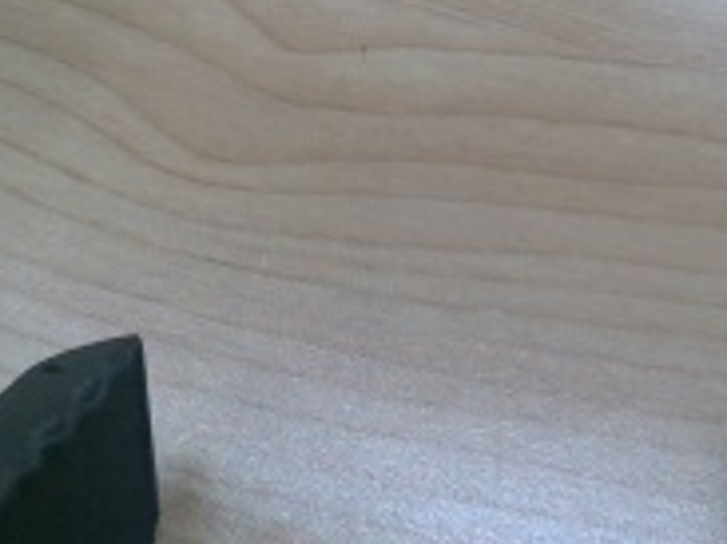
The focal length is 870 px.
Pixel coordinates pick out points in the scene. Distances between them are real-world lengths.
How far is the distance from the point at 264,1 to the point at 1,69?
0.145 feet

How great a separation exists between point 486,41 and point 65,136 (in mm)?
69

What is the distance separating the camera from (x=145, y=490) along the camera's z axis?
8.8cm

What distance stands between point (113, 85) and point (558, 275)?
0.253 ft

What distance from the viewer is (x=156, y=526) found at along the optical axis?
0.104 meters

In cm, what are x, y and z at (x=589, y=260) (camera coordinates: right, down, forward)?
(3.2, -0.2, 12.2)

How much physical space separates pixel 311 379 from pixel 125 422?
1.39 inches

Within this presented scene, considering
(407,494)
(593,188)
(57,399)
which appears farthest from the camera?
(593,188)

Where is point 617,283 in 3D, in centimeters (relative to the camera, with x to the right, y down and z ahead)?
(3.6, 0.2, 11.9)

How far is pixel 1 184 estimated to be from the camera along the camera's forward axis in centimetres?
13.3

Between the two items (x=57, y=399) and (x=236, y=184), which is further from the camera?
(x=236, y=184)

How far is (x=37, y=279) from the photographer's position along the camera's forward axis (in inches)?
4.88

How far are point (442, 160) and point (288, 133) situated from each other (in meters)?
0.024

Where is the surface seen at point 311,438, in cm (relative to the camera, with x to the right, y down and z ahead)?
(-0.6, 2.1, 11.0)

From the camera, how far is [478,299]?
0.391ft

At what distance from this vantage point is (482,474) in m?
0.106

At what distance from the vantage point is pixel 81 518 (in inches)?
2.93

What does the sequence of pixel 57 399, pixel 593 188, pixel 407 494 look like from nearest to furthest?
1. pixel 57 399
2. pixel 407 494
3. pixel 593 188

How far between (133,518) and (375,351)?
0.042 metres

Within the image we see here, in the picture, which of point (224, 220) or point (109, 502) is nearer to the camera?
point (109, 502)

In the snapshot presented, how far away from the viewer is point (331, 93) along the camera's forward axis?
140 millimetres

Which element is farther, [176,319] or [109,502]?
[176,319]

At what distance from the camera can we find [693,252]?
0.121m
